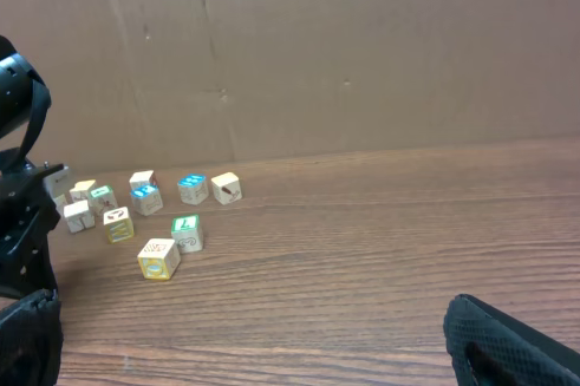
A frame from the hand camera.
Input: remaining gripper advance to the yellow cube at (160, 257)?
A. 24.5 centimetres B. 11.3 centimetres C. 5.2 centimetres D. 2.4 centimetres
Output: A
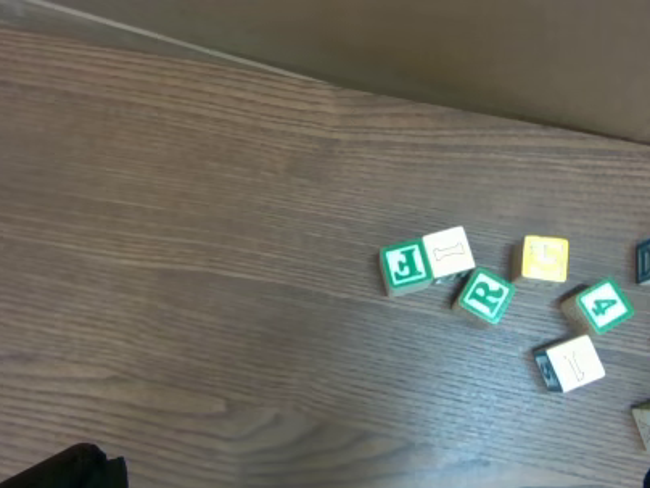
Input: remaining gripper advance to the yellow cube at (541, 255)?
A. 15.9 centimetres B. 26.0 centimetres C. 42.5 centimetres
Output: B
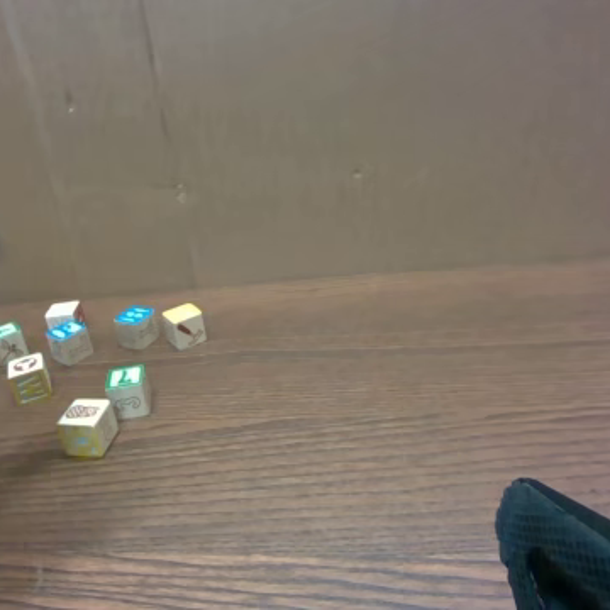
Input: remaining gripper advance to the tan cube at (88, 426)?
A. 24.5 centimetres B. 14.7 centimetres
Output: A
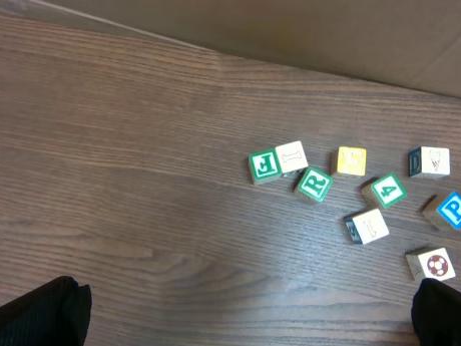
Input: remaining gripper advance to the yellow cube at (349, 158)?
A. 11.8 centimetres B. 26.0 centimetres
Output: B
